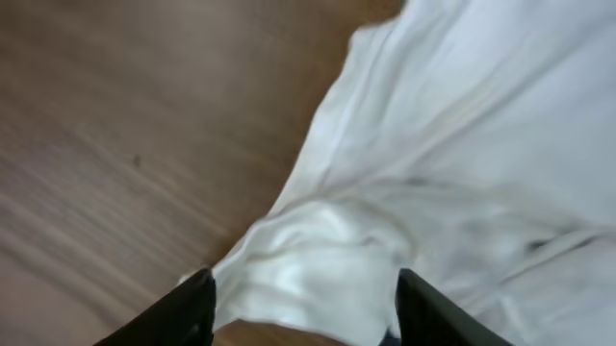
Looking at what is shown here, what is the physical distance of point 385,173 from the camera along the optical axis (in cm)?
18.7

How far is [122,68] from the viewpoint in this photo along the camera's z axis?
17.9cm

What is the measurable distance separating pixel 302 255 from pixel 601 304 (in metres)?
0.19

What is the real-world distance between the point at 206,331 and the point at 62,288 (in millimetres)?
174

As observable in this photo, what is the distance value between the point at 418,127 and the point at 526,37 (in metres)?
0.08

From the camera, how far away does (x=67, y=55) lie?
0.18 m

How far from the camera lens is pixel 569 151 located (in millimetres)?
185

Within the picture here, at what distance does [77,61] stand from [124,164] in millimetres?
64

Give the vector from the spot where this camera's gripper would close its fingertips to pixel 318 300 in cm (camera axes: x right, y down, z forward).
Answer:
(0.7, 4.7, 10.4)

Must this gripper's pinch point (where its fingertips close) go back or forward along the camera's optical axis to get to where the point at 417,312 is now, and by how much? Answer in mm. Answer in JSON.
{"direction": "back", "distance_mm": 18}

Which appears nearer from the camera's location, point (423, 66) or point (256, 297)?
point (423, 66)

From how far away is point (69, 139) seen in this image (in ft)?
0.60

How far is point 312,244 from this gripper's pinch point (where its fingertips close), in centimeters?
9.9

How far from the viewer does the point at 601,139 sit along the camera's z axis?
18.3 cm

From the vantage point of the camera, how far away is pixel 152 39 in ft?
0.58

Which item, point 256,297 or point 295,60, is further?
point 256,297

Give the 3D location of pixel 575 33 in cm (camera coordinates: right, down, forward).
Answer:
(15.1, -8.0, 17.5)

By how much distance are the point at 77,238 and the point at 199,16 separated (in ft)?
0.51

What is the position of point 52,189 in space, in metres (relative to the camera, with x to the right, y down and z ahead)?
(-0.157, 0.010, 0.189)

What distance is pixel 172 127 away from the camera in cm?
18.3

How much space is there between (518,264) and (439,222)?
0.06 meters

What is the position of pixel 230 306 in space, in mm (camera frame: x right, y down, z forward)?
(-50, 85, 200)

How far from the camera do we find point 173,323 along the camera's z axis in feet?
0.22

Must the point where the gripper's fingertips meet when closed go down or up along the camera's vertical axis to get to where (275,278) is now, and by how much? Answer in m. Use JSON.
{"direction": "down", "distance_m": 0.032}
